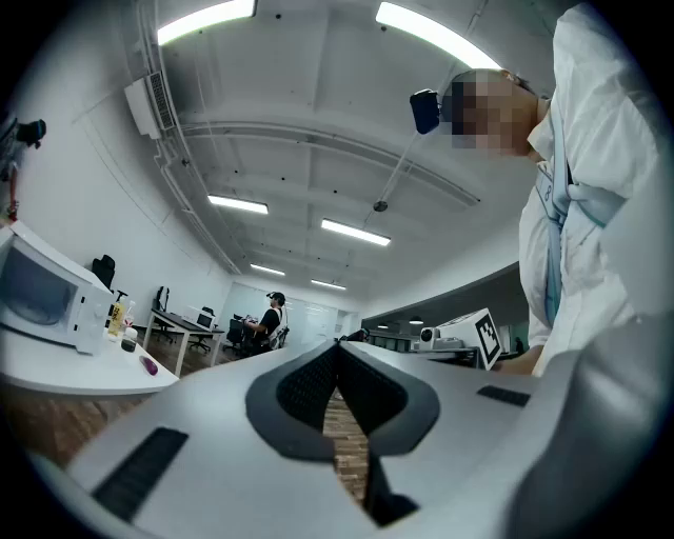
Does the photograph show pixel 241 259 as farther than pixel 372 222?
Yes

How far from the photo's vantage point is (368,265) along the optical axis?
533.2cm

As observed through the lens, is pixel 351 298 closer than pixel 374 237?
No

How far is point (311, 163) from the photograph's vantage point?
236.6cm

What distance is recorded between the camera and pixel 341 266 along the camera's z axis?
5810mm

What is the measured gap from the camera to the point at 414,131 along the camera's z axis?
1.45 metres

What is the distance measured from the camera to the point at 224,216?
3815mm

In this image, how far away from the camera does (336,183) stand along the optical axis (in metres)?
2.68

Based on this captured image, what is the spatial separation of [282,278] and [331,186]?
13.157ft

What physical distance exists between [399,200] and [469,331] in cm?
305.6

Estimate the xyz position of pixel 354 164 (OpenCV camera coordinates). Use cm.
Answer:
(29.2, -161.6, 226.5)

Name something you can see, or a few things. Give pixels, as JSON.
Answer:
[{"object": "eggplant", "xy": [149, 366]}]

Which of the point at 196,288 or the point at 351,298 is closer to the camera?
the point at 196,288

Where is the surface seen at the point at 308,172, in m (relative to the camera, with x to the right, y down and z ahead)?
(-0.472, -1.593, 2.434)

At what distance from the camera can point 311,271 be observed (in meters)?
6.06

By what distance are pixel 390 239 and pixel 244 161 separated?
300.6 cm

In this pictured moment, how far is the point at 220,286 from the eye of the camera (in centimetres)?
492.6

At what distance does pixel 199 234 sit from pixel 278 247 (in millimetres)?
2500
